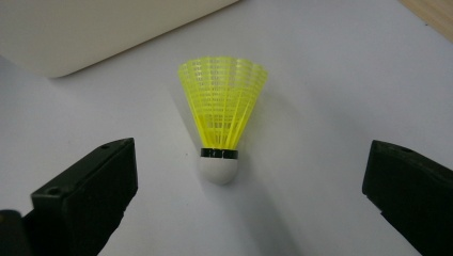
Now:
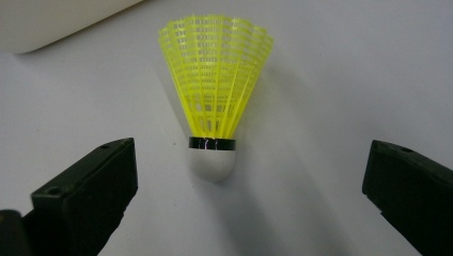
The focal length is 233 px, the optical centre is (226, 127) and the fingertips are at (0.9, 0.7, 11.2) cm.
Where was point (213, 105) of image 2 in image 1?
[221, 123]
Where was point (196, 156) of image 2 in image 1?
[206, 163]
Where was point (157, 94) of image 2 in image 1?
[172, 113]
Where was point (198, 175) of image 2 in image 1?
[207, 179]
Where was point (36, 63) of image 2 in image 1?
[68, 85]
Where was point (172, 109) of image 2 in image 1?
[184, 126]
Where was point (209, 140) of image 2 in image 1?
[217, 150]
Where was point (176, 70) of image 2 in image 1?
[193, 96]
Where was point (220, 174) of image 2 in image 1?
[226, 178]
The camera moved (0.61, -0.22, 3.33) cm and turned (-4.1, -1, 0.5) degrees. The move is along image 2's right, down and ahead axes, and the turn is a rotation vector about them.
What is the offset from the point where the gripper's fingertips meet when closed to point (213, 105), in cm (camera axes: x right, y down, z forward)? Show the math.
In image 1: (221, 123)
Lens distortion: small
Corrected for the turn = (221, 123) rotated by (4.1, 1, -0.5) degrees = (225, 106)
Parallax in x = 225 - 213 = 12 px
Pixels from centre = 225 - 226 = -1 px
Depth = (focal length * move right - pixels from centre * move ahead) / parallax = (233 * 0.61 - (-1) * 3.33) / 12 = (142.13 - (-3.33)) / 12 = 145.46 / 12 = 12.1 cm
Right of the camera = (x - centre x) * depth / focal length = (213 - 226) * 12.1 / 233 = -0.7 cm
Down from the camera = (y - centre y) * depth / focal length = (105 - 127) * 12.1 / 233 = -1.1 cm
From the fingertips = (right, down, depth) - fingertips = (-0.7, -1.1, 12.1) - (0.9, 0.7, 11.2) = (-1.6, -1.8, 0.9) cm
Would closing now pinch that exact spot? maybe
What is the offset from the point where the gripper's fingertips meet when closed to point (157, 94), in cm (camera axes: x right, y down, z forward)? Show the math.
In image 1: (172, 113)
Lens distortion: small
Corrected for the turn = (172, 113) rotated by (4.1, 1, -0.5) degrees = (176, 97)
Parallax in x = 176 - 157 = 19 px
Pixels from centre = 176 - 226 = -50 px
Depth = (focal length * move right - pixels from centre * move ahead) / parallax = (233 * 0.61 - (-50) * 3.33) / 19 = (142.13 - (-166.5)) / 19 = 308.63 / 19 = 16.2 cm
Right of the camera = (x - centre x) * depth / focal length = (157 - 226) * 16.2 / 233 = -4.8 cm
Down from the camera = (y - centre y) * depth / focal length = (94 - 127) * 16.2 / 233 = -2.3 cm
From the fingertips = (right, down, depth) - fingertips = (-4.8, -2.3, 16.2) - (0.9, 0.7, 11.2) = (-5.7, -3.0, 5.0) cm
Would closing now pinch that exact spot? no
